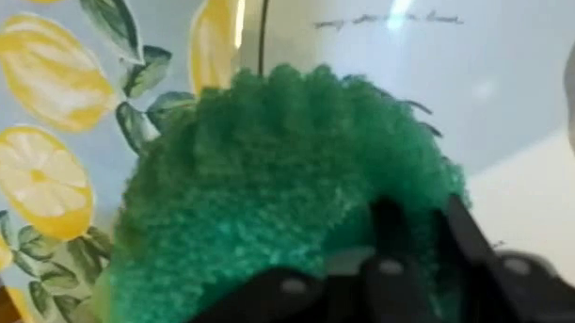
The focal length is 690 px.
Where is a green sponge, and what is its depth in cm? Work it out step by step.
Position in the image: (263, 174)
Edges: (115, 243), (434, 140)
Apparent size = √((434 - 115)² + (243 - 140)²) = 335 px
Real size ≈ 7.8 cm
Depth = focal length × real size / apparent size = 690 × 7.8 / 335 = 16.1 cm
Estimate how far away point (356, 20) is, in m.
0.226
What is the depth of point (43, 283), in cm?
45.1
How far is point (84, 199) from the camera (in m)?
0.394
